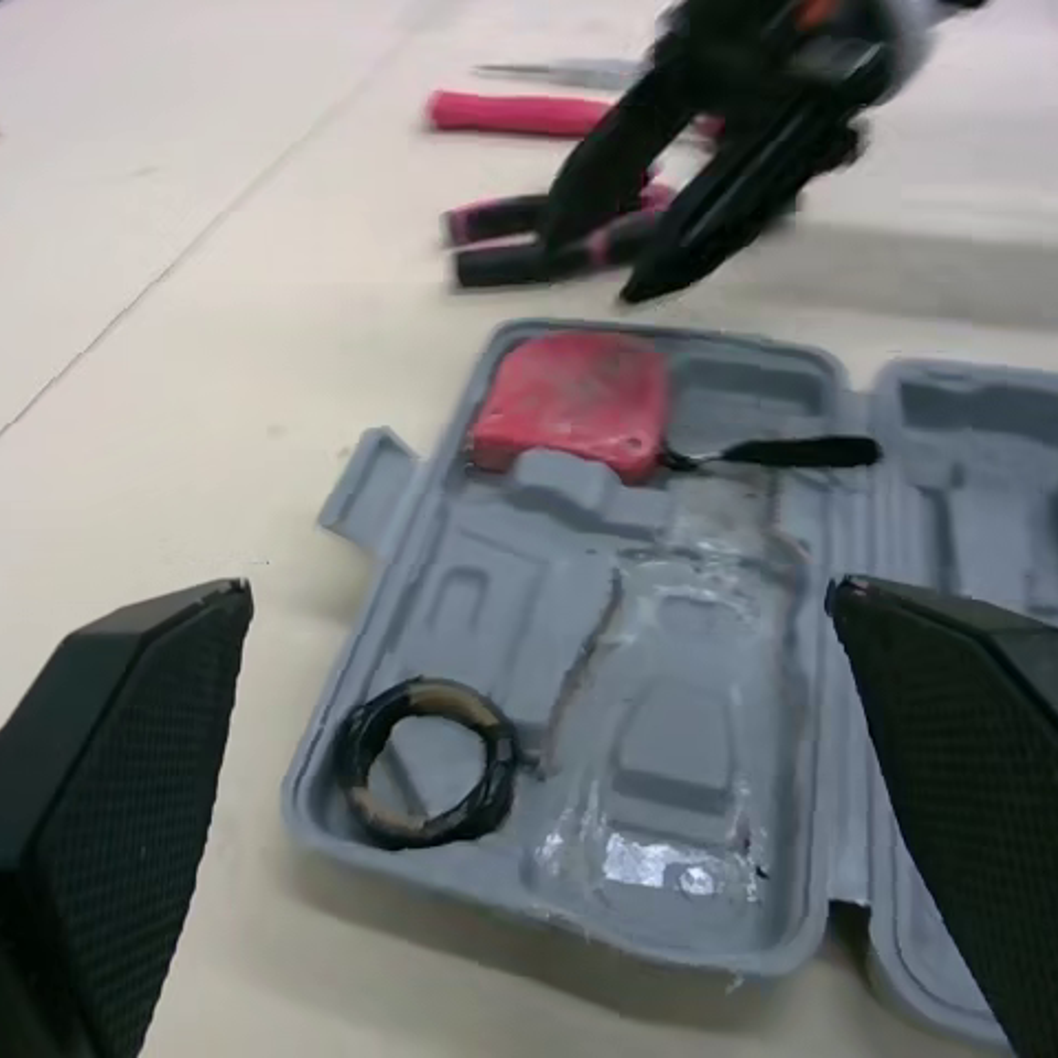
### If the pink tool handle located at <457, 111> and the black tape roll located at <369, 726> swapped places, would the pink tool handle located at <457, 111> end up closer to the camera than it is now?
Yes

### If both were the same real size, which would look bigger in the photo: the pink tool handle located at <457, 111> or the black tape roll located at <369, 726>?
The black tape roll

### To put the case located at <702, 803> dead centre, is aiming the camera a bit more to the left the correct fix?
No

